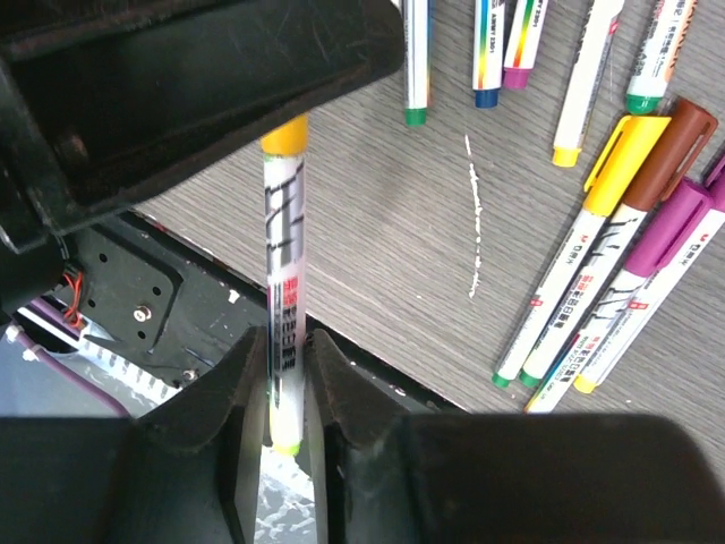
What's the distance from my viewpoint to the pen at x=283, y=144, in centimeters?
11.0 centimeters

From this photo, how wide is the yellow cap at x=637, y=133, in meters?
0.014 meters

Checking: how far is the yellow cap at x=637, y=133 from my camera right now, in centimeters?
18.3 centimeters

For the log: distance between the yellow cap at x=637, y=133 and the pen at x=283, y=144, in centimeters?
15.3 centimeters

